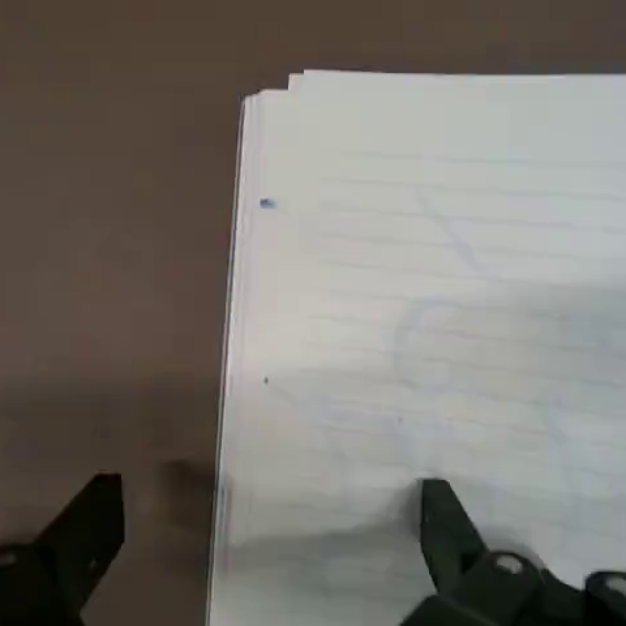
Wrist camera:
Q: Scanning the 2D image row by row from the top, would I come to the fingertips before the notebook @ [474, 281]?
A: No.
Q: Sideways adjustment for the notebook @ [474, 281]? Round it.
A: From here, 0.06 meters to the right.
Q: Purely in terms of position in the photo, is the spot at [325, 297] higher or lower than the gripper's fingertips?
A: In the photo, the spot at [325, 297] appears higher than the gripper's fingertips.
